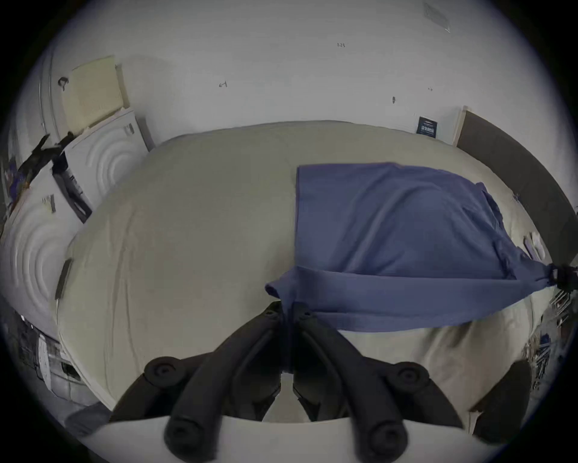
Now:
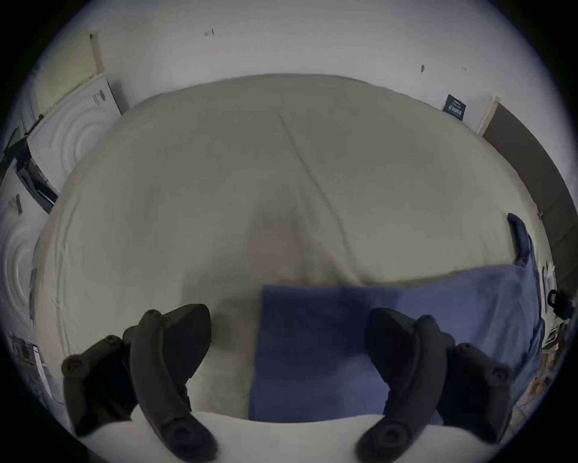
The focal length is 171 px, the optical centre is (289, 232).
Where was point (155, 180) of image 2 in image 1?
[222, 192]
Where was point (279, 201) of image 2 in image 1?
[294, 199]
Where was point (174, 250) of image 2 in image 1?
[247, 218]
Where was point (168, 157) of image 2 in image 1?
[226, 182]
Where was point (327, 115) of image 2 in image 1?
[316, 157]
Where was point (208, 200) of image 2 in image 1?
[260, 200]
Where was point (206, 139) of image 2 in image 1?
[248, 173]
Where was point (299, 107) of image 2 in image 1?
[299, 153]
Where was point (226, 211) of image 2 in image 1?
[271, 203]
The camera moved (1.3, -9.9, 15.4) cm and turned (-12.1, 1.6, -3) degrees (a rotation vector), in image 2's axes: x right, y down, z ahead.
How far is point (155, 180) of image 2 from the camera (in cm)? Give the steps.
In image 1: (222, 192)
Lens distortion: too large to triangulate
Estimated depth ≈ 15.4 cm
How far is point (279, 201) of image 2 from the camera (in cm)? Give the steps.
In image 1: (294, 199)
Lens distortion: small
Corrected for the turn = (294, 199) rotated by (12.1, -1.6, 3) degrees = (292, 160)
Shift in y = 160 − 201 = -41 px
Pixels from centre = 160 − 232 = -72 px
Depth = (focal length × move down − pixels from centre × move ahead) / shift = (171 × (-9.9) − (-72) × 15.4) / (-41) = (-1692.9 − (-1108.8)) / (-41) = -584.1 / (-41) = 14.2 cm
